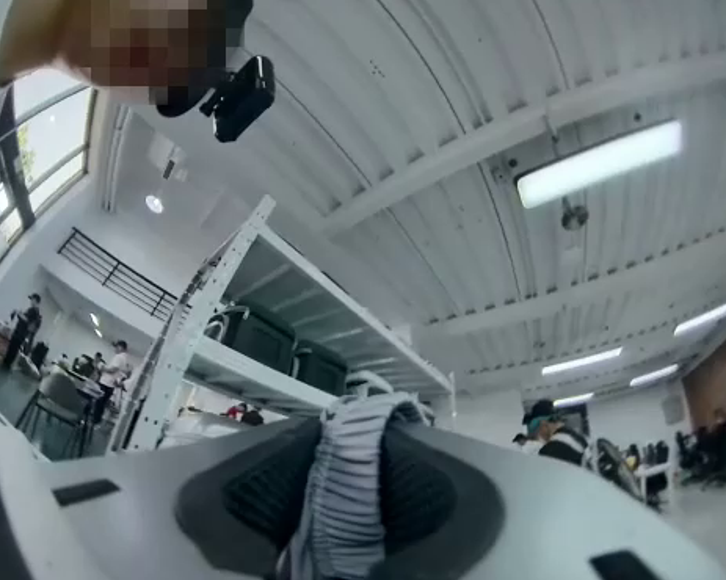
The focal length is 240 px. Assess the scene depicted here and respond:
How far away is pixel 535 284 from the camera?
2270 mm

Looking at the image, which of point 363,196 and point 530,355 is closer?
point 363,196

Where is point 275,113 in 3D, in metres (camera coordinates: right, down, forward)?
(-0.561, -1.172, 1.298)

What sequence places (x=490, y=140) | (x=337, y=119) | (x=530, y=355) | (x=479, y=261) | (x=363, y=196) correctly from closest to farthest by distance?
1. (x=490, y=140)
2. (x=337, y=119)
3. (x=363, y=196)
4. (x=479, y=261)
5. (x=530, y=355)

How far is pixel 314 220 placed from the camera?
1.83 meters

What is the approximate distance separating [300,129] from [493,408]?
5.80 m

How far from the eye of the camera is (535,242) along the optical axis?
1856mm

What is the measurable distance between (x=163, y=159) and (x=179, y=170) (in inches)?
19.47

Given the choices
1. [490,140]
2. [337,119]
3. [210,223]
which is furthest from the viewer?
[210,223]

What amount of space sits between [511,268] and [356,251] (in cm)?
155.4

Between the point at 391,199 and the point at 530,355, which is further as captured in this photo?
the point at 530,355

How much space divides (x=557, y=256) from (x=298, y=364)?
2432mm

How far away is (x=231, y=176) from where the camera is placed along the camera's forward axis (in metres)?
1.46

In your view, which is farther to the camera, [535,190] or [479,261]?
[479,261]

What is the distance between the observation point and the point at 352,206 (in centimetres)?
172.8

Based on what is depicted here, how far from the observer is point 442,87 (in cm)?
111.2

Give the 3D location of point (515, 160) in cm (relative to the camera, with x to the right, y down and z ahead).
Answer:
(104.1, -88.0, 136.7)

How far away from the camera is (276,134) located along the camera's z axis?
1.41 meters

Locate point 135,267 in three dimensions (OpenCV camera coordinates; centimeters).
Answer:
(-563.8, -61.5, 443.4)

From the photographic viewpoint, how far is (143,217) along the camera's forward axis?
180.11 inches

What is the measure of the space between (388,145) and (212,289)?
4.692 feet

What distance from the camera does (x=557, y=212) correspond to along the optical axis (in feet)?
5.21

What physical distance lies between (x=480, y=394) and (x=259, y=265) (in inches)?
219.66
